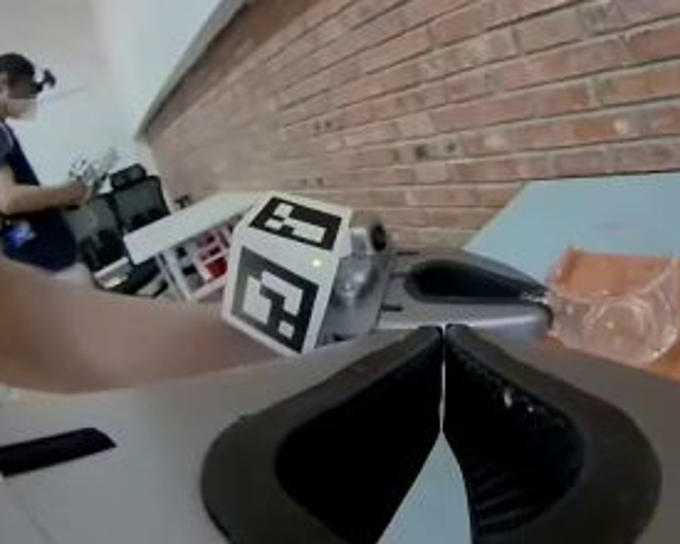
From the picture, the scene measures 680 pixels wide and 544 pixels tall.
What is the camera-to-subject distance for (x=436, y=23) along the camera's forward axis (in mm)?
581

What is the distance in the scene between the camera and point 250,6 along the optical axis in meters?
1.05

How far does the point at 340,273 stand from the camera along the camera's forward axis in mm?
230

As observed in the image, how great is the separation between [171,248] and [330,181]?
2.341 feet

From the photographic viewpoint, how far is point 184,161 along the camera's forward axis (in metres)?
2.72

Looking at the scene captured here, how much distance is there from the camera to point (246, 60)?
4.080 feet

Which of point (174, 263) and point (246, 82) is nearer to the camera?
point (246, 82)

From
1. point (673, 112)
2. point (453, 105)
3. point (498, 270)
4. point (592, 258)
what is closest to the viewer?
point (498, 270)

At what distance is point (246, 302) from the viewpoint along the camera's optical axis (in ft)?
0.74

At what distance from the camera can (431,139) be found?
763 millimetres

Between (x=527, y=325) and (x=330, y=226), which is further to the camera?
(x=330, y=226)

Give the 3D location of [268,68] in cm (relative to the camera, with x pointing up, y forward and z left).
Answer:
(65.6, 114.6, 27.0)

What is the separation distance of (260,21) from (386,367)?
127.6 cm

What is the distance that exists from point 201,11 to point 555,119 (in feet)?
3.87

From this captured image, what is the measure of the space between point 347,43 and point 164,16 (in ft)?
3.67

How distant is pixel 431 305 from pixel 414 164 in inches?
27.40

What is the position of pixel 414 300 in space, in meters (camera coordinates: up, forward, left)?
(-0.018, 0.224, -0.043)

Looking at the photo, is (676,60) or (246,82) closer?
(676,60)

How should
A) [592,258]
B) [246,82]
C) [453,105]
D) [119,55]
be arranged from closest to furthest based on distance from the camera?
[592,258], [453,105], [246,82], [119,55]

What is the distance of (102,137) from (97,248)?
3.685 feet

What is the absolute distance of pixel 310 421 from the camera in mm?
74

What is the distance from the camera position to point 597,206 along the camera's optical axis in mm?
450

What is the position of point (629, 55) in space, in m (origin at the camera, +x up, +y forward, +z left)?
(0.287, 0.361, -0.403)
